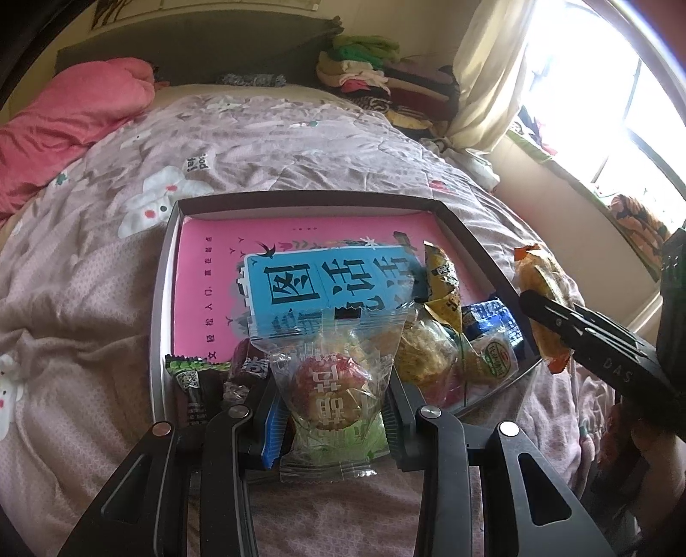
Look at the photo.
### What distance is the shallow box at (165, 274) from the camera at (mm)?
about 158 millimetres

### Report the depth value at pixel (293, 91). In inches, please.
about 43.8 inches

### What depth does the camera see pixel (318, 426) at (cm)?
about 8.7 centimetres

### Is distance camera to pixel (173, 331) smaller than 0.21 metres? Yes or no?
yes

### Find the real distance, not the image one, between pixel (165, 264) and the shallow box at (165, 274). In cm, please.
about 0.9 centimetres

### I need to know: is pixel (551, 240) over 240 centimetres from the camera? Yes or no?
no

